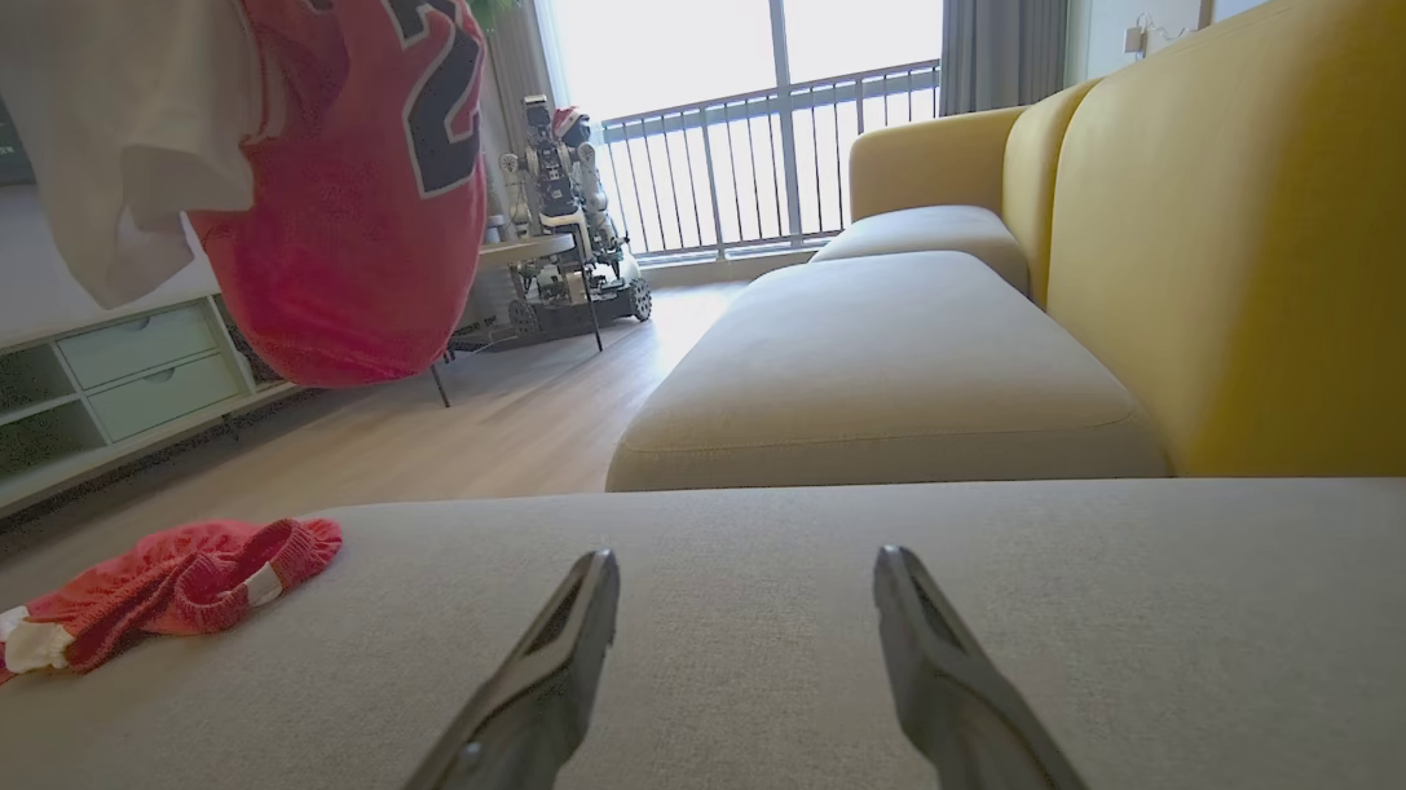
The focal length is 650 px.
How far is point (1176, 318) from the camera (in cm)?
58.2
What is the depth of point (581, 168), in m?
2.78
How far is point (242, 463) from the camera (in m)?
2.00
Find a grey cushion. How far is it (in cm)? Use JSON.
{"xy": [1071, 719], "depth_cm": 22.5}
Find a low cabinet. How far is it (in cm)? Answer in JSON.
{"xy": [101, 370], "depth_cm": 173.4}
